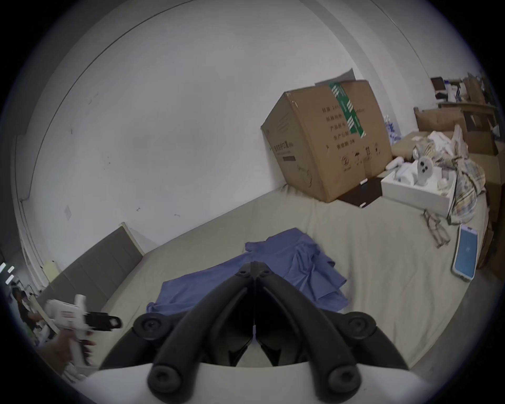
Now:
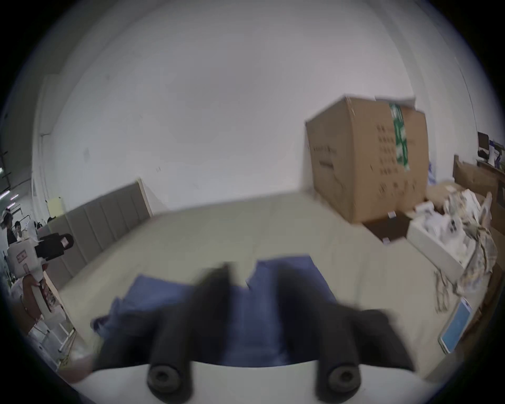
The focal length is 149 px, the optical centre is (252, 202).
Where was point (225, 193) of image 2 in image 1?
[206, 214]
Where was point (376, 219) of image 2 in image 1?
[349, 190]
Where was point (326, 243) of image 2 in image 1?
[307, 227]
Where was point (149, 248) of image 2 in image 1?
[149, 284]
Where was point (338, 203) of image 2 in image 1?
[310, 189]
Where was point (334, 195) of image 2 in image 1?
[304, 183]
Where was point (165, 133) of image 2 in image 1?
[135, 173]
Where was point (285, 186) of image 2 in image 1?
[260, 191]
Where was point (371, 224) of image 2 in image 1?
[344, 196]
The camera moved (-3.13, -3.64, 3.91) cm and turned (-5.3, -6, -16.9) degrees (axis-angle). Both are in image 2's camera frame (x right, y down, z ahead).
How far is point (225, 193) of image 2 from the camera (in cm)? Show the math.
Match in image 1: (206, 214)
Lens distortion: small
Corrected for the turn = (206, 214) rotated by (5.3, 6, 16.9) degrees = (223, 189)
Parallax in y = 189 - 193 = -4 px, too small to triangulate
Estimated depth ≈ 117.2 cm
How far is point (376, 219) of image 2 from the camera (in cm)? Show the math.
Match in image 1: (349, 190)
Lens distortion: too large to triangulate
Estimated depth ≈ 50.2 cm
